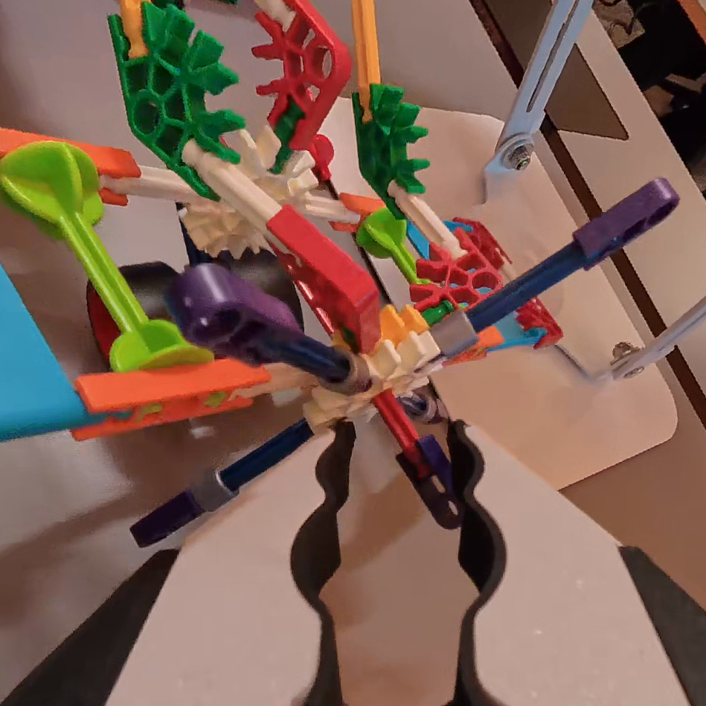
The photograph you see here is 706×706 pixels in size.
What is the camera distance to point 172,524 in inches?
6.10

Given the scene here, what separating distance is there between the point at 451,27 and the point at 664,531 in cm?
35.2

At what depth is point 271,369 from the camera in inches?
5.05

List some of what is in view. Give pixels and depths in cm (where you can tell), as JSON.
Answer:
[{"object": "white hub", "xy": [383, 367], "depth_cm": 13.6}, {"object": "purple-tipped blue rod", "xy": [265, 458]}]

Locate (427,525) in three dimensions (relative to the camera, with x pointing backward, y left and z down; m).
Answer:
(-0.229, -0.030, 0.069)

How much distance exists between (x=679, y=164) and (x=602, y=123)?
90 millimetres

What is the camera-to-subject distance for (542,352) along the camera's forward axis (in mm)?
312

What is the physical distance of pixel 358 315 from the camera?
12.8cm

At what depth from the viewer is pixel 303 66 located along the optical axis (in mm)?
159

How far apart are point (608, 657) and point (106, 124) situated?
0.881 ft

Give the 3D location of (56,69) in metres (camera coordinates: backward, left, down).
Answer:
(-0.273, 0.112, -0.104)

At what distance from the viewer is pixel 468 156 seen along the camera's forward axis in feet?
1.227

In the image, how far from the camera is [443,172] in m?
0.353

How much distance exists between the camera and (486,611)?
7.5cm
